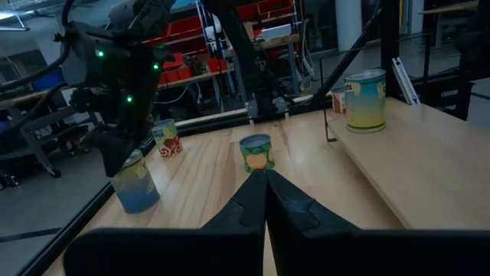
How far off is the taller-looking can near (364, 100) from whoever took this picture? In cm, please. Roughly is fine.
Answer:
Seen from the camera, the taller-looking can near (364, 100) lies at a depth of 43cm.
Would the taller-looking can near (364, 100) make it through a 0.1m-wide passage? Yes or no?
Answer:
yes
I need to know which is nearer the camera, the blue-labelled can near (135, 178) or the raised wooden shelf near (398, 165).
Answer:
Weighing the blue-labelled can near (135, 178) against the raised wooden shelf near (398, 165) for camera distance, the nearer is the raised wooden shelf.
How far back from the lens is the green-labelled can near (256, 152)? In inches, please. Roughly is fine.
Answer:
Seen from the camera, the green-labelled can near (256, 152) lies at a depth of 18in.
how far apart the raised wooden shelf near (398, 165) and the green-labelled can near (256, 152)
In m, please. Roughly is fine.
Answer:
In the real scene, the raised wooden shelf near (398, 165) and the green-labelled can near (256, 152) are separated by 0.23m, point to point.
